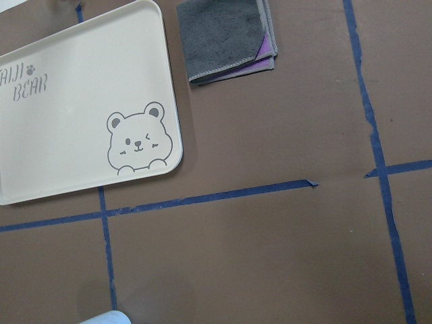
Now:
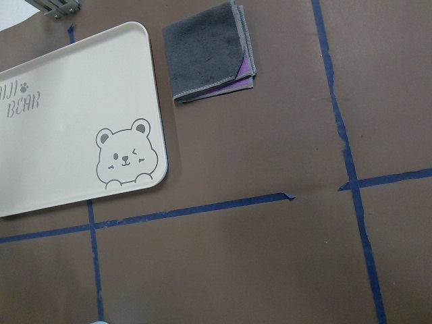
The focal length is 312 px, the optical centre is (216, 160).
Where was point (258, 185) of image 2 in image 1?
[279, 171]
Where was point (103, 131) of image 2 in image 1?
[114, 116]
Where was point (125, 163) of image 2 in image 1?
[138, 148]
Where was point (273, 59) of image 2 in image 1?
[295, 38]
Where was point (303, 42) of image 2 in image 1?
[328, 20]
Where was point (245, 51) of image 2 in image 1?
[266, 30]
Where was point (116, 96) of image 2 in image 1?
[127, 79]
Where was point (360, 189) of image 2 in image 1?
[389, 176]
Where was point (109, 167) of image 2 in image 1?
[121, 153]
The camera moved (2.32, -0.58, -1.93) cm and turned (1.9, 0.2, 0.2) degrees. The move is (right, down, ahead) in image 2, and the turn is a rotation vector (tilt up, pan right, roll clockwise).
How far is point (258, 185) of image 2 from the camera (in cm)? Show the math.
Same point in image 1: (279, 171)
Lens distortion: small
Without the rotation = (279, 171) rotated by (-1.9, -0.2, -0.2) degrees = (278, 181)
Shift in x = 278 - 258 = 20 px
Pixels from centre = 278 - 216 = 62 px
Depth = (focal length × move right - pixels from centre × move ahead) / shift = (312 × 2.32 - 62 × (-1.93)) / 20 = (723.84 - (-119.66)) / 20 = 843.5 / 20 = 42.2 cm
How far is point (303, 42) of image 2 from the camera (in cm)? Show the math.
Same point in image 1: (328, 20)
Lens distortion: small
Without the rotation = (328, 20) rotated by (-1.9, -0.2, -0.2) degrees = (325, 32)
Shift in x = 325 - 303 = 22 px
Pixels from centre = 325 - 216 = 109 px
Depth = (focal length × move right - pixels from centre × move ahead) / shift = (312 × 2.32 - 109 × (-1.93)) / 22 = (723.84 - (-210.37)) / 22 = 934.21 / 22 = 42.5 cm
